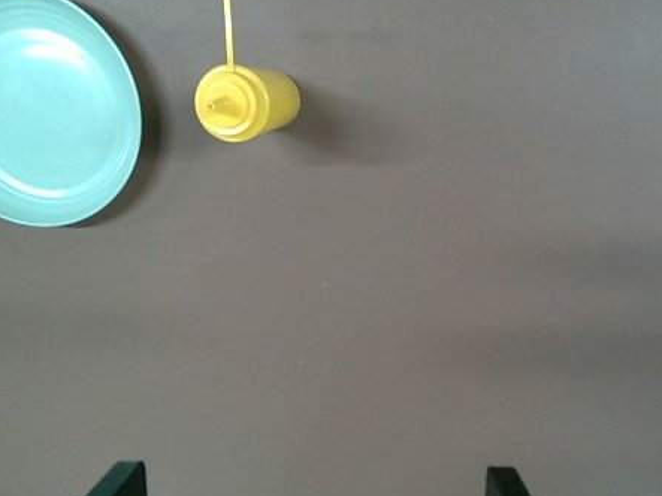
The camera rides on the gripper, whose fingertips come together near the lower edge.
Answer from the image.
Q1. Give the depth of the yellow squeeze bottle relative to the camera. Give it in mm. Roughly is fine.
A1. 355

Q2. Compute the x-y correction (tool frame, no approach) needed to point the gripper at the yellow squeeze bottle. Give it in mm. Roughly is fine. Use signs: + is right and up.
A2. (-60, 139)

